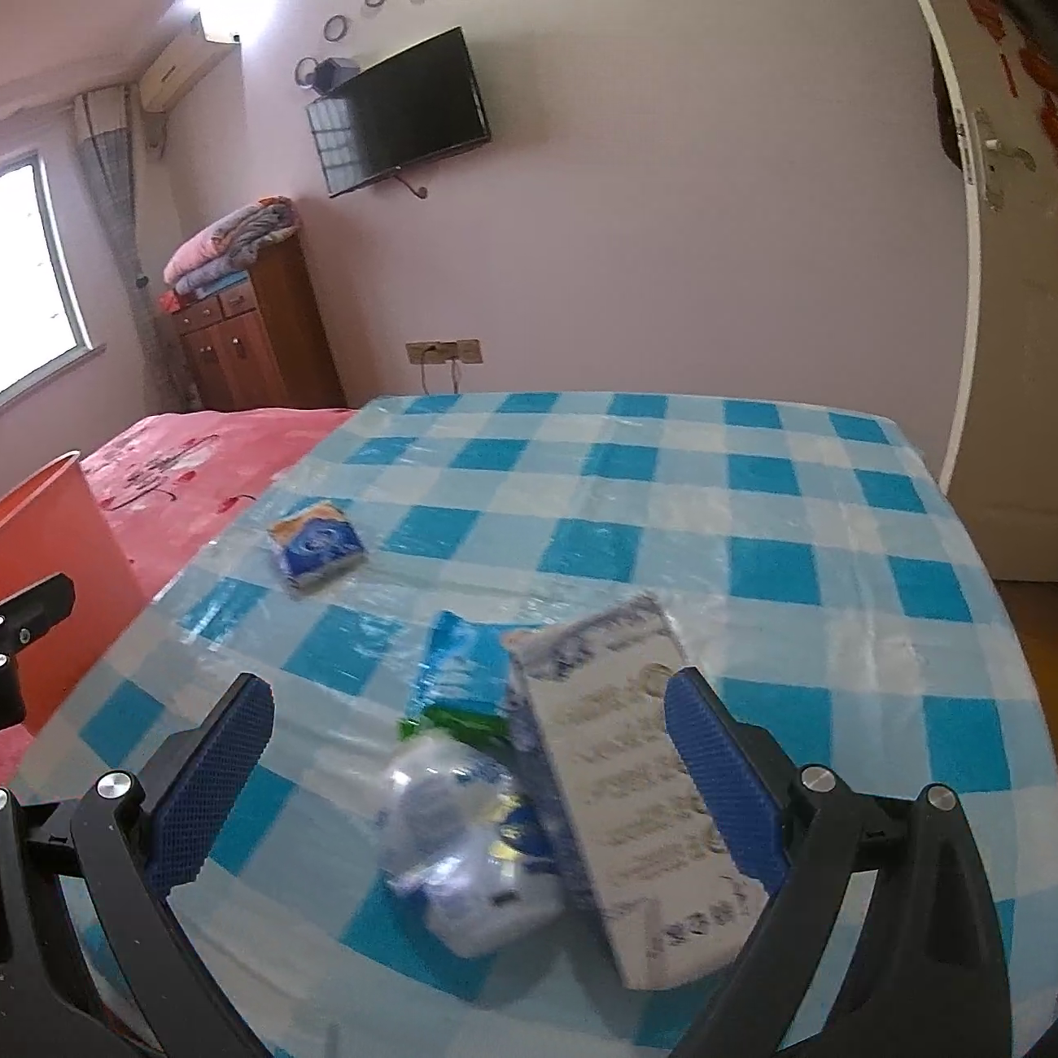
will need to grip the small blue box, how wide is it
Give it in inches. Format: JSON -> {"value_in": 2.4}
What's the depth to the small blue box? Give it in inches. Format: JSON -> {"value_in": 13.1}
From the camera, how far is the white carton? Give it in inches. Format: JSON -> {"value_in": 5.4}
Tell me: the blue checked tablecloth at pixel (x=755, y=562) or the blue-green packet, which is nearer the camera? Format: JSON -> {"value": "blue-green packet"}
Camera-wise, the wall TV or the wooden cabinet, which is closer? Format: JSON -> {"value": "wall TV"}
